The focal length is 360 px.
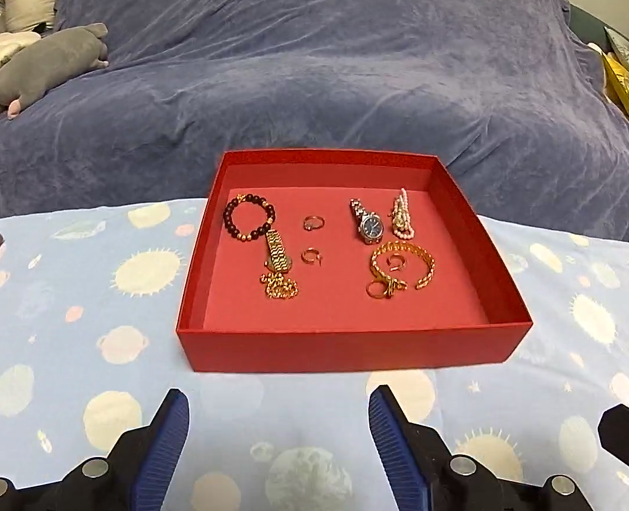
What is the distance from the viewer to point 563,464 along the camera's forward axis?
187 mm

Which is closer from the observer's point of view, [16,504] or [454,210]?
[16,504]

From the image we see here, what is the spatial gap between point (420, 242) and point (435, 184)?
8.8cm

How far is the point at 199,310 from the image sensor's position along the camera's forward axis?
253 mm

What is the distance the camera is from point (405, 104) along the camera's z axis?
733mm

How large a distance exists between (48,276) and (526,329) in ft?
1.37

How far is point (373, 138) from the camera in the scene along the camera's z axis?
2.460 feet

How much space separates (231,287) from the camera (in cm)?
29.3

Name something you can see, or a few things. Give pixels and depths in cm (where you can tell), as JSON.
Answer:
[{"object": "gold bangle", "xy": [402, 266]}, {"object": "watch", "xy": [367, 222], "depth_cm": 34.0}, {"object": "big sofa", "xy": [308, 58], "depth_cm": 88.0}, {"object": "red box", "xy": [355, 348], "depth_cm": 22.1}, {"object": "gold chain", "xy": [279, 272]}, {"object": "pink bead string", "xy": [403, 215]}]

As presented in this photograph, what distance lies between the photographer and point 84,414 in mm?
196

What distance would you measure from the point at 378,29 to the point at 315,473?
1137mm

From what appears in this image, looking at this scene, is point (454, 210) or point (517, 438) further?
point (454, 210)

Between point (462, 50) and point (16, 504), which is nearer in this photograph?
point (16, 504)

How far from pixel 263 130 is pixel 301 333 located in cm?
62.4

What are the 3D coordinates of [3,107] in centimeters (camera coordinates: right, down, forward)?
(-88.4, -48.6, 70.8)

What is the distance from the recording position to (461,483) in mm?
64

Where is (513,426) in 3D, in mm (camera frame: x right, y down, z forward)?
(147, 116, 212)

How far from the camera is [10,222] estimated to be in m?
0.36
